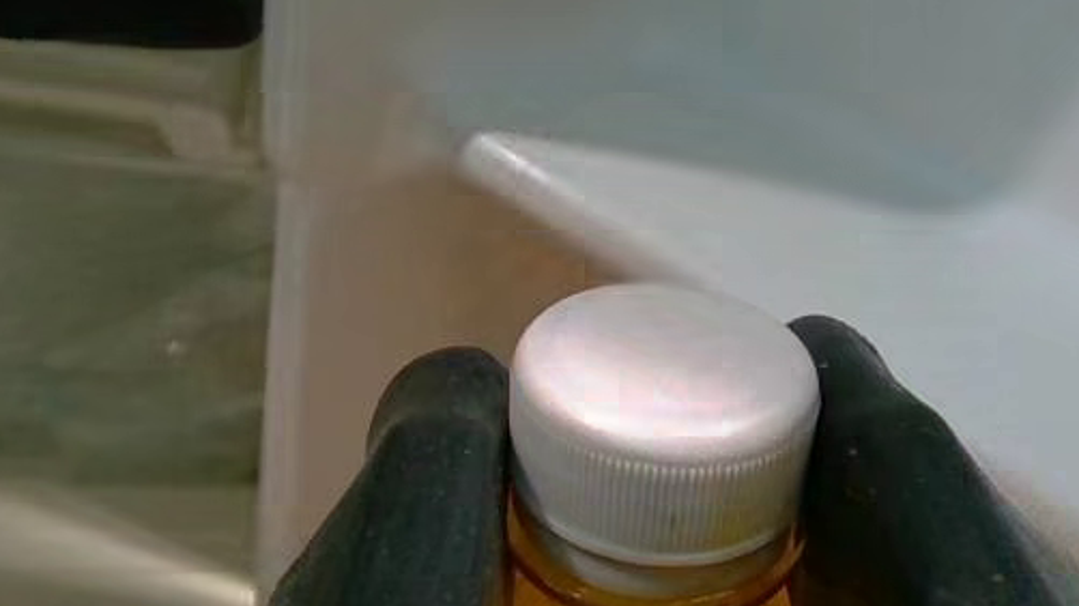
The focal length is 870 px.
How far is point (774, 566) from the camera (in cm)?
7.6
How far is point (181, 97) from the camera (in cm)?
35.2
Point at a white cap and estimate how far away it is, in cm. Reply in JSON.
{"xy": [660, 409], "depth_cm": 7.1}
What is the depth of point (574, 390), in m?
0.073
